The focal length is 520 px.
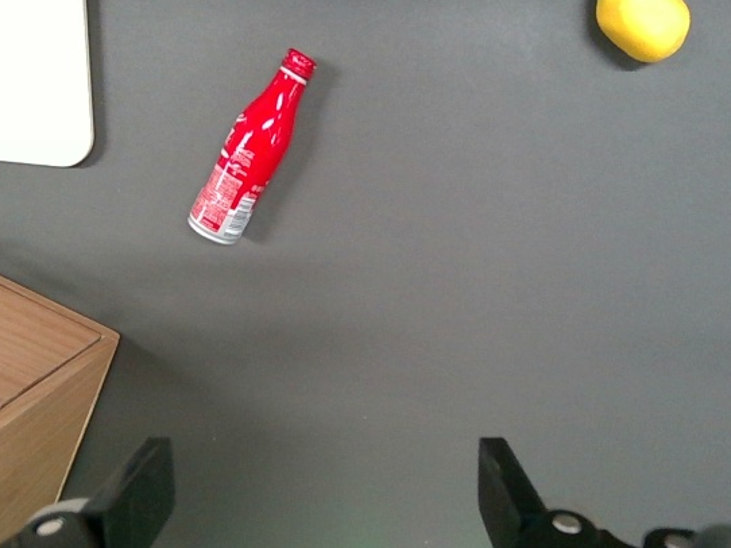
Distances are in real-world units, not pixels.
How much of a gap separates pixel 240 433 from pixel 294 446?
0.06 metres

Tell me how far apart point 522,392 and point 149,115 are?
1.558ft

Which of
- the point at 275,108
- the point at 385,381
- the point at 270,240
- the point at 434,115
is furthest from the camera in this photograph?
the point at 385,381

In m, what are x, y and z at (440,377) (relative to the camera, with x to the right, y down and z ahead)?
(0.080, 0.110, 0.559)

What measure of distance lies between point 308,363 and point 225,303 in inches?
4.31

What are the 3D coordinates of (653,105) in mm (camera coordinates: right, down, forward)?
(261, -152, 472)

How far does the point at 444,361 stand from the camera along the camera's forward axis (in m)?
0.55

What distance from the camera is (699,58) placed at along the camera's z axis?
1.506 ft

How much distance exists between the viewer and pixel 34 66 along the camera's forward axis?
1.592 feet

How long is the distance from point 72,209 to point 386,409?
0.40 m

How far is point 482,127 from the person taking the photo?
1.590ft

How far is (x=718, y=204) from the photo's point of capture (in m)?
0.49

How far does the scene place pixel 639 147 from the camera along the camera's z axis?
483 millimetres

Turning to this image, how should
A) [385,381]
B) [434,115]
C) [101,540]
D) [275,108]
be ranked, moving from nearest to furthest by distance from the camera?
[101,540] → [275,108] → [434,115] → [385,381]

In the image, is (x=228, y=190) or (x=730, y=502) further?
(x=730, y=502)

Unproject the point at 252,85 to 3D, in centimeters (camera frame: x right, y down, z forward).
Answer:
(-10.6, -17.8, 48.5)

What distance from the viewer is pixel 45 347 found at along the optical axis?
1.605 feet

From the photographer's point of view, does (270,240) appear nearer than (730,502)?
Yes

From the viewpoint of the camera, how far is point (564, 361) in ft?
1.79

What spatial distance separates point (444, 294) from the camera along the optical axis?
53.3 centimetres

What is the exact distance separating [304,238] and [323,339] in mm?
111

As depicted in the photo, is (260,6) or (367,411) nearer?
(260,6)

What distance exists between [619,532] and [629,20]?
541mm
